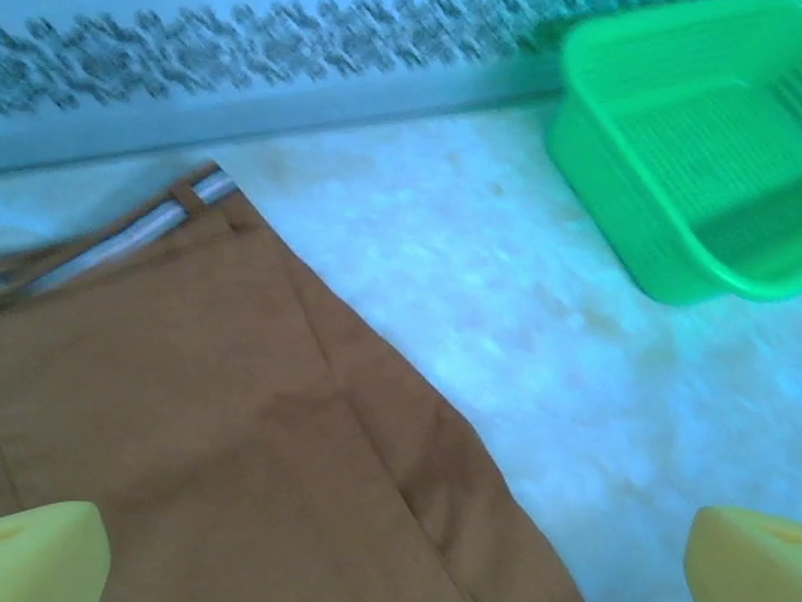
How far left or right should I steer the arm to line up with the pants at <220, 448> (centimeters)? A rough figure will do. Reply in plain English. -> Probably 10 centimeters to the left.
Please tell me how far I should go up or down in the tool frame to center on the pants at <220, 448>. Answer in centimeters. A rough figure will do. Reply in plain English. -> It's 15 centimeters down.
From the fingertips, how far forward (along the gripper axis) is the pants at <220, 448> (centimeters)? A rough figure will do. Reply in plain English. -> I'd say 21 centimeters.
